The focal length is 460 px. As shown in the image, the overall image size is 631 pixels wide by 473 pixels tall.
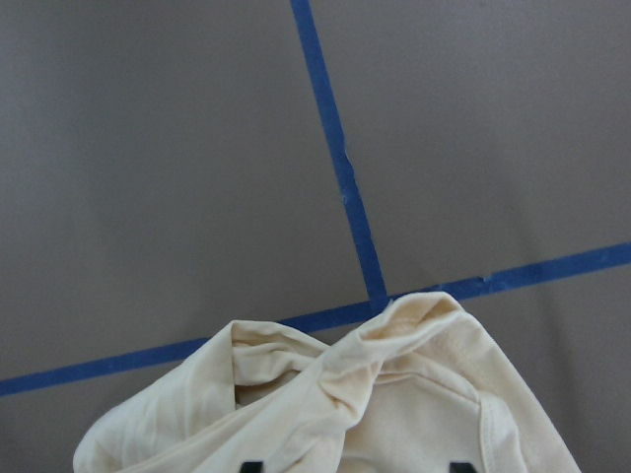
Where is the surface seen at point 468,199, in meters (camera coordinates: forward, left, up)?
(0.231, -0.077, 0.018)

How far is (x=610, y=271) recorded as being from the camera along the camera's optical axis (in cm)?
21.4

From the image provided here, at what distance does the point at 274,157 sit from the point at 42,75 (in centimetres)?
16.8

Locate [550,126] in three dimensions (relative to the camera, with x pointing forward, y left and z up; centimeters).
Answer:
(22.4, -11.5, 5.3)

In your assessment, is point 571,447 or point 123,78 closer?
point 571,447

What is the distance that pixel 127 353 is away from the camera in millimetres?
271

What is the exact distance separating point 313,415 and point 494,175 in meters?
0.148

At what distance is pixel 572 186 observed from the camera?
220mm

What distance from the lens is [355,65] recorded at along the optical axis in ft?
0.810

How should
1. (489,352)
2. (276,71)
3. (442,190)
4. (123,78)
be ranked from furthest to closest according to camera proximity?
(123,78) → (276,71) → (442,190) → (489,352)

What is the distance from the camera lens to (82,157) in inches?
11.15

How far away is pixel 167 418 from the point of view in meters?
0.248

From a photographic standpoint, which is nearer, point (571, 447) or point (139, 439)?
point (571, 447)

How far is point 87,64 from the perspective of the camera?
28.5 cm

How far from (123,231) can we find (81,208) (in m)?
0.033

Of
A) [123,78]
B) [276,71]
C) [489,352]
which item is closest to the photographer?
[489,352]

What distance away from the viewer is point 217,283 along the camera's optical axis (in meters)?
0.259

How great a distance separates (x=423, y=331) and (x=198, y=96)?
0.597 feet

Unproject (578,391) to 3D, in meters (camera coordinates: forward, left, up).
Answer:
(0.214, -0.123, -0.074)

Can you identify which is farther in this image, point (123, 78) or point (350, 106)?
point (123, 78)

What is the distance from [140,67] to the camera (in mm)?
276

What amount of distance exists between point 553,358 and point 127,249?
239mm

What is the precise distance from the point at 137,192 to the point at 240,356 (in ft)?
0.381
